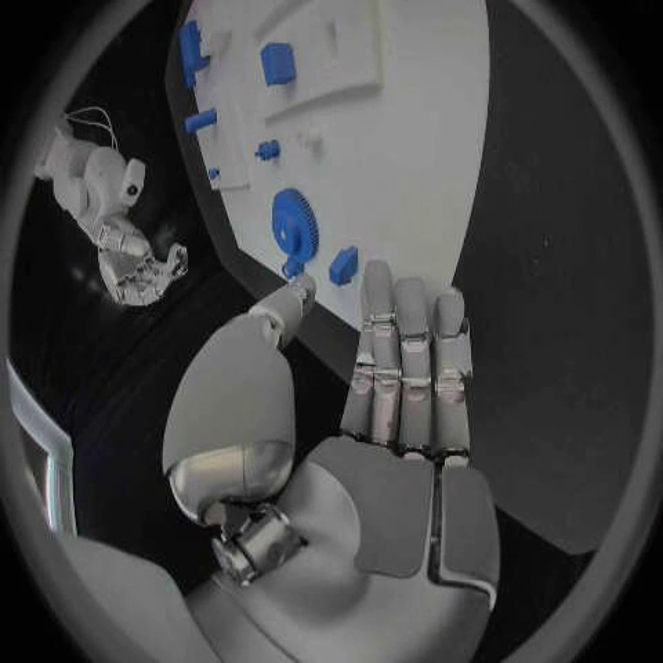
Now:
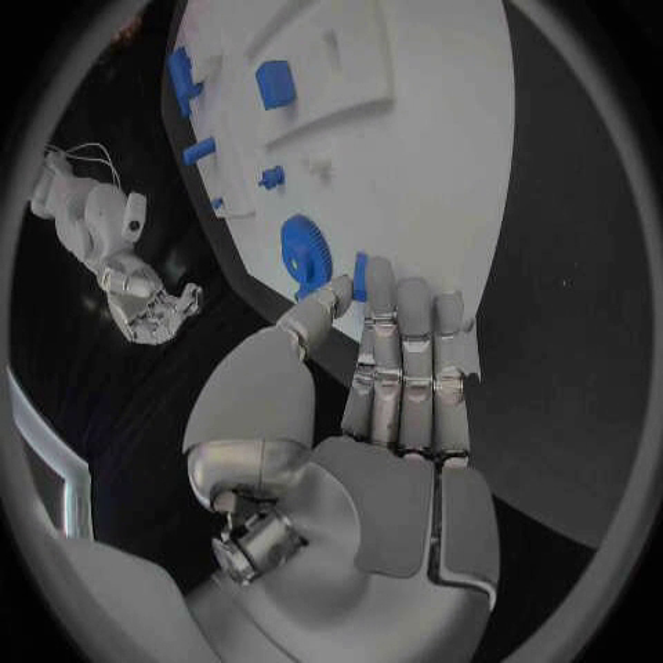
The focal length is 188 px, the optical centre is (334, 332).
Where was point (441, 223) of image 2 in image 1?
[421, 203]
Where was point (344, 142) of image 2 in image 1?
[337, 122]
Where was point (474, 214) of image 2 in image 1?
[453, 197]
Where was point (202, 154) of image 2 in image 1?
[203, 124]
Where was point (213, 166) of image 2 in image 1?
[212, 136]
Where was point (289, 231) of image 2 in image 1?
[280, 203]
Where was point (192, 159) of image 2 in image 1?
[193, 129]
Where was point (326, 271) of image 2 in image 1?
[312, 243]
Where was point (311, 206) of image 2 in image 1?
[303, 180]
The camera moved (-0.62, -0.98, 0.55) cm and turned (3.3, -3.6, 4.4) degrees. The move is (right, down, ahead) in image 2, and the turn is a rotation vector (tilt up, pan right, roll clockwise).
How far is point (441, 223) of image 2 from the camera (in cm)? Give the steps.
In image 1: (421, 203)
Lens distortion: too large to triangulate
Depth by eye ≈ 7.9 cm
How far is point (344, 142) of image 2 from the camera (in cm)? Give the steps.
In image 1: (337, 122)
Lens distortion: too large to triangulate
Depth by eye ≈ 8.5 cm
